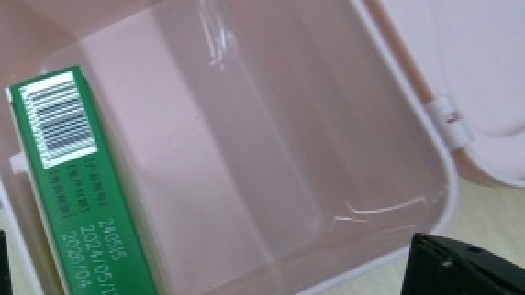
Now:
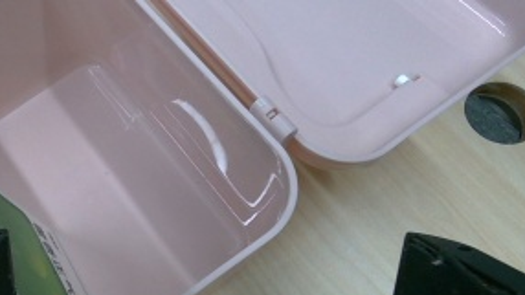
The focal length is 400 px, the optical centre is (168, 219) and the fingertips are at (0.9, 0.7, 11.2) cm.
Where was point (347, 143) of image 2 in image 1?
[505, 159]
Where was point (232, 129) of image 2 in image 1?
[389, 116]
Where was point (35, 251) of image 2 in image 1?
[129, 193]
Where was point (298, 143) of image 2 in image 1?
[463, 153]
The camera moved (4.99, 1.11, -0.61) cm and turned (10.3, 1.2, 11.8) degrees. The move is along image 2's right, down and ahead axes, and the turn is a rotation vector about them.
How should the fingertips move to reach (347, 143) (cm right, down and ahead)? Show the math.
Match in image 1: (505, 159)
Lens distortion: small
Corrected for the turn = (505, 159) rotated by (-10.3, -1.2, -11.8) degrees = (472, 167)
Shift in x = 472 - 347 = 125 px
Pixels from centre = 472 - 168 = 304 px
Depth = (focal length * move right - pixels from centre * move ahead) / shift = (400 * 4.99 - 304 * (-0.61)) / 125 = (1996 - (-185.44)) / 125 = 2181.44 / 125 = 17.5 cm
Right of the camera = (x - centre x) * depth / focal length = (347 - 168) * 17.5 / 400 = 7.8 cm
Down from the camera = (y - centre y) * depth / focal length = (143 - 219) * 17.5 / 400 = -3.3 cm
From the fingertips = (right, down, depth) - fingertips = (7.8, -3.3, 17.5) - (0.9, 0.7, 11.2) = (6.9, -4.0, 6.3) cm
Between the fingers? no
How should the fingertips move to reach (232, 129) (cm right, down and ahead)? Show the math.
Match in image 1: (389, 116)
Lens distortion: small
Corrected for the turn = (389, 116) rotated by (-10.3, -1.2, -11.8) degrees = (353, 151)
Shift in x = 353 - 232 = 121 px
Pixels from centre = 353 - 168 = 185 px
Depth = (focal length * move right - pixels from centre * move ahead) / shift = (400 * 4.99 - 185 * (-0.61)) / 121 = (1996 - (-112.85)) / 121 = 2108.85 / 121 = 17.4 cm
Right of the camera = (x - centre x) * depth / focal length = (232 - 168) * 17.4 / 400 = 2.8 cm
Down from the camera = (y - centre y) * depth / focal length = (129 - 219) * 17.4 / 400 = -3.9 cm
From the fingertips = (right, down, depth) - fingertips = (2.8, -3.9, 17.4) - (0.9, 0.7, 11.2) = (1.9, -4.6, 6.2) cm
Between the fingers? no
